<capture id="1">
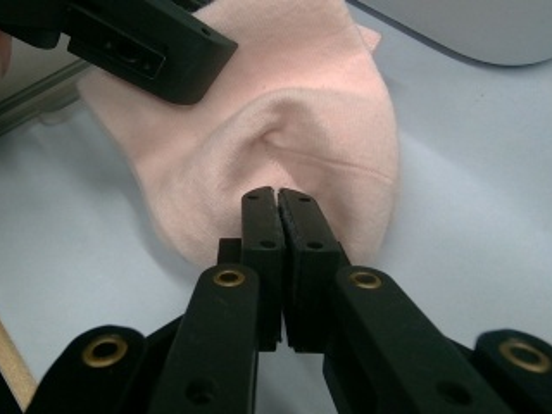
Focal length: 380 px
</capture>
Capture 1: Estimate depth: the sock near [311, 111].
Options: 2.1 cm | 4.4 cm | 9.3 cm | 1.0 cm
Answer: 9.3 cm
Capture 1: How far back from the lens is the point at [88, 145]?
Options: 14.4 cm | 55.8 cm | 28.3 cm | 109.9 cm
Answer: 14.4 cm
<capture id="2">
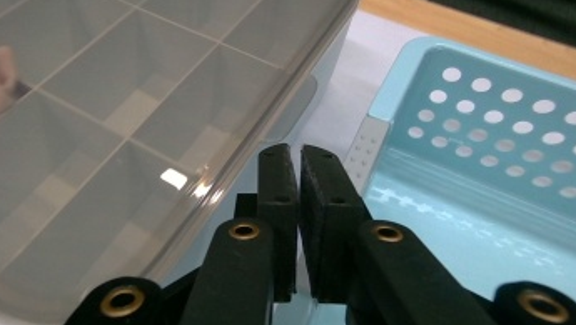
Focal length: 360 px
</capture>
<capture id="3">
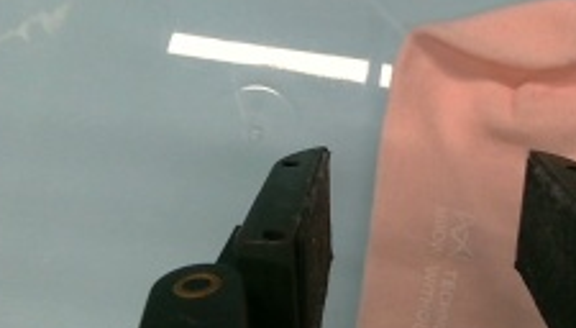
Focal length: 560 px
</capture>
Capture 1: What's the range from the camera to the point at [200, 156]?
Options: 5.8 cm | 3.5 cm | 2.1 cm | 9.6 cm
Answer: 9.6 cm
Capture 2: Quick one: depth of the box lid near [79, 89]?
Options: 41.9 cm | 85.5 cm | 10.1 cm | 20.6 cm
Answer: 20.6 cm
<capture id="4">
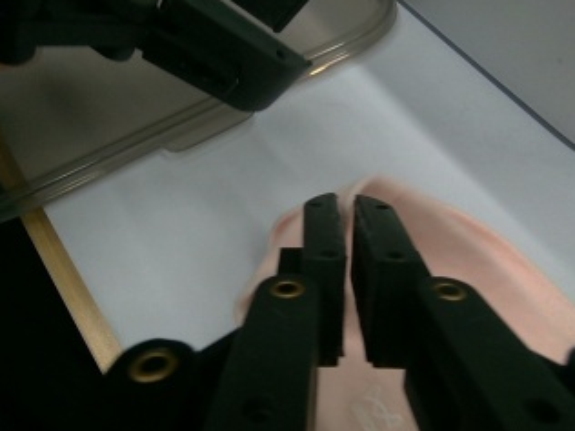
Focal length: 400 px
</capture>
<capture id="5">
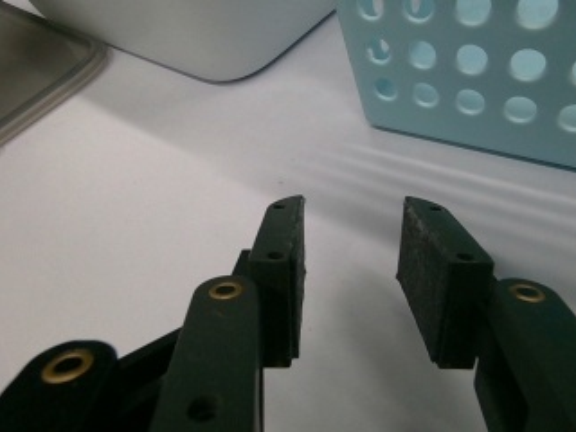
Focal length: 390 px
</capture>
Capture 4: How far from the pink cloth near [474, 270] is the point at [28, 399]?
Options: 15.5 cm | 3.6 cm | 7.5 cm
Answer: 15.5 cm
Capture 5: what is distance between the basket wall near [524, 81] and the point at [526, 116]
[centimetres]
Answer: 1.2 cm.
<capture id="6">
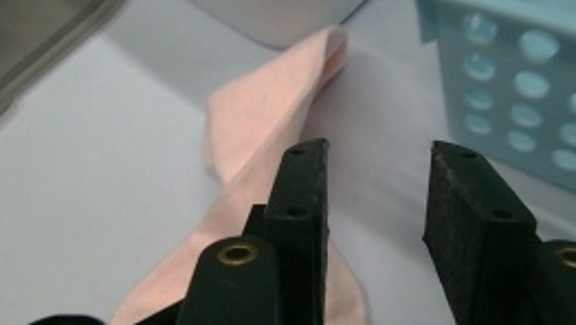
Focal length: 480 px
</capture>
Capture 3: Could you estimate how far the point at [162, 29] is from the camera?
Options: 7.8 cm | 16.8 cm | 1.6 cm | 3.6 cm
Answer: 16.8 cm
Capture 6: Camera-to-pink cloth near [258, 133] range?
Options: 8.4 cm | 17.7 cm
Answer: 17.7 cm
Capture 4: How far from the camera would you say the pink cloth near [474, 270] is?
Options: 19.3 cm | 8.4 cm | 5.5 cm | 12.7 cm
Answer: 12.7 cm
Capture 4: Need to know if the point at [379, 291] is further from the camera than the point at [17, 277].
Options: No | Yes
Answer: No
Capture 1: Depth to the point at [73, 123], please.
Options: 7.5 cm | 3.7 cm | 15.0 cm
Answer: 15.0 cm
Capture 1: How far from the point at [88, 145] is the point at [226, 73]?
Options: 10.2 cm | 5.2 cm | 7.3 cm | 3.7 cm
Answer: 7.3 cm
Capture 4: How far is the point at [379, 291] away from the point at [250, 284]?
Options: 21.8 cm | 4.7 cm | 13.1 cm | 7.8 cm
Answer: 7.8 cm
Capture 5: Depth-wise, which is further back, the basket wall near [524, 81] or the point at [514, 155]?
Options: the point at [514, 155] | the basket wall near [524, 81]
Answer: the point at [514, 155]
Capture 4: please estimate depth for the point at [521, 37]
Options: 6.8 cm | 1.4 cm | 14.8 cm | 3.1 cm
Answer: 14.8 cm
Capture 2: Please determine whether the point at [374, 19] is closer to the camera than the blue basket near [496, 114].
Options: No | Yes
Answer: No
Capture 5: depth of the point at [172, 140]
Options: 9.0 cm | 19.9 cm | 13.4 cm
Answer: 19.9 cm
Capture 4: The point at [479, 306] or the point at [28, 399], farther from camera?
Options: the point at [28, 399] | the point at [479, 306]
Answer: the point at [28, 399]
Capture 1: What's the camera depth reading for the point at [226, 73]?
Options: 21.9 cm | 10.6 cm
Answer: 10.6 cm
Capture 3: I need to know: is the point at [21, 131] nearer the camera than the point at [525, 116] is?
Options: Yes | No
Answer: No
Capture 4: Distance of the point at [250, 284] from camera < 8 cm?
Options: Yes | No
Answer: No
